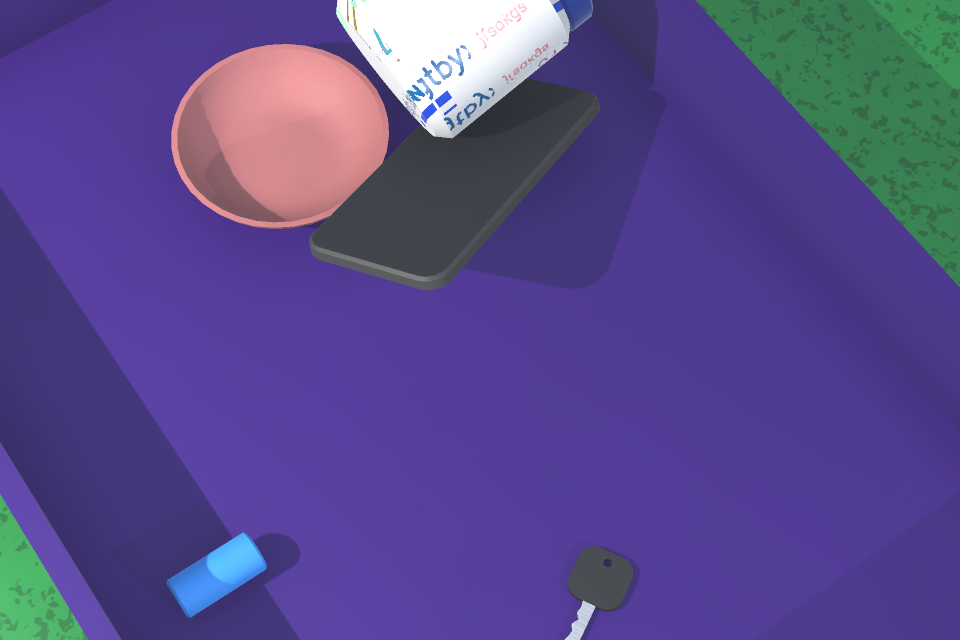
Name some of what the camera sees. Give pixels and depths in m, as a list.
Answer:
- cylinder (216,574): 0.742 m
- phone (453,188): 0.802 m

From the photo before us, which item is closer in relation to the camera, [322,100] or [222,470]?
[222,470]

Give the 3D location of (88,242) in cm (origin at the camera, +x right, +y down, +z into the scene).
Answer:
(-19.6, -3.9, 83.8)

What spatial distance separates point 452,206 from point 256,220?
10.4 cm

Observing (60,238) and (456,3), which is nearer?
(456,3)

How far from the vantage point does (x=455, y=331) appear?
81.9 centimetres

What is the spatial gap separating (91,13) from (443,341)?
0.273 m

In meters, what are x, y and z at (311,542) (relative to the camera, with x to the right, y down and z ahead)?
(-0.077, 0.102, 0.769)

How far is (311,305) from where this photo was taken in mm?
824

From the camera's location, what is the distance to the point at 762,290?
0.832 meters

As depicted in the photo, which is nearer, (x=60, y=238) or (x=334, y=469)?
(x=334, y=469)

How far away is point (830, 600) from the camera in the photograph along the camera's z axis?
761mm

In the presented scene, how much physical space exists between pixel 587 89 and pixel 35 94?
290 mm

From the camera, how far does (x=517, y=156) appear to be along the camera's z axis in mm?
814

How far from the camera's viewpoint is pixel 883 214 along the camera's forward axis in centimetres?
76.9

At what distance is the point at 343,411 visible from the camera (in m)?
0.799

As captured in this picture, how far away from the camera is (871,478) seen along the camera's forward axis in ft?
2.586
